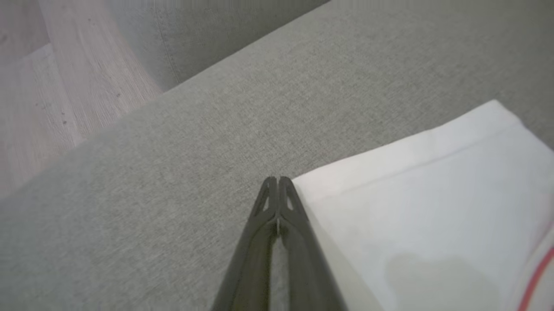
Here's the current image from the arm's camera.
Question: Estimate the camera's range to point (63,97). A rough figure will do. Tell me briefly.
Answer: It's about 57 centimetres away.

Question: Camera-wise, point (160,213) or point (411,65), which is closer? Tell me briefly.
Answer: Point (160,213) is nearer.

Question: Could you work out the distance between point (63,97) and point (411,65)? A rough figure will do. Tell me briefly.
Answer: About 83 centimetres apart.

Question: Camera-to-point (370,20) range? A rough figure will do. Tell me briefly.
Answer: Roughly 15 centimetres from the viewpoint.

